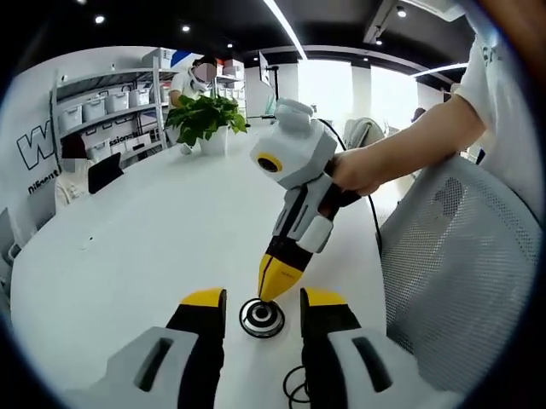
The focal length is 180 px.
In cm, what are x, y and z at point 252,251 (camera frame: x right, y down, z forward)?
(-2.7, 6.7, 26.6)

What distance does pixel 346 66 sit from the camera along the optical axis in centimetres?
393.2

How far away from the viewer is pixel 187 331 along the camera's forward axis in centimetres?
5.8

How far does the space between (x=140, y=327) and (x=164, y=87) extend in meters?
2.873

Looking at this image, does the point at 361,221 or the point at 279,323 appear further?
the point at 361,221

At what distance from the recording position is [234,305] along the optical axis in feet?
0.618

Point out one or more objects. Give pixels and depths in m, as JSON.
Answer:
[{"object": "small metal wheel", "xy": [262, 317], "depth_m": 0.158}]

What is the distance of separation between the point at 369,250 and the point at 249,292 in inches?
7.56

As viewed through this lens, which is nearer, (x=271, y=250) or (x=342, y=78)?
(x=271, y=250)

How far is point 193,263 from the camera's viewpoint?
0.803 feet

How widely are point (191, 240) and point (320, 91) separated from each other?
19.239 ft

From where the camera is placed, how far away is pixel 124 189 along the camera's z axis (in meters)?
0.522

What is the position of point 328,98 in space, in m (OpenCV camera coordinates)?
(1.812, -3.349, 4.607)

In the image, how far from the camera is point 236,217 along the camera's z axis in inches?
13.61

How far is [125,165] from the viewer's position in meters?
1.908

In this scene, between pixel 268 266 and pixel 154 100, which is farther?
pixel 154 100

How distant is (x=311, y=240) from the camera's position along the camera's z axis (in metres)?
0.150

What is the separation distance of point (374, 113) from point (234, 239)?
6.072 m
